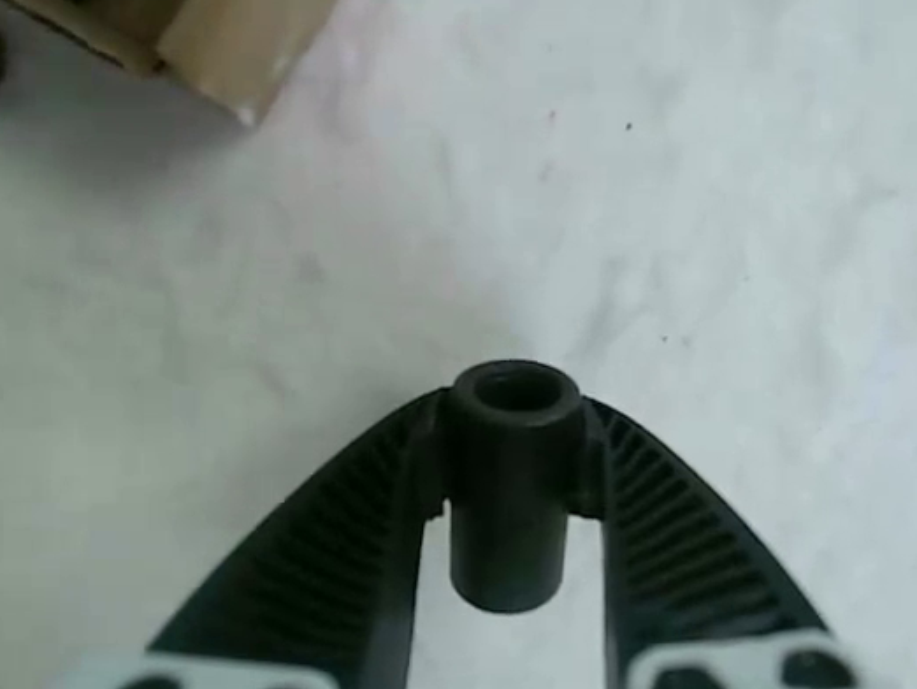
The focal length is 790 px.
Question: From this photo, how wide is the black sleeve?
Answer: About 2.1 cm.

Question: So how far away from us is the black sleeve in this picture?
Answer: About 12.2 cm.

Question: Could you tell me how long the black sleeve is in the real world?
Answer: About 4.2 cm.

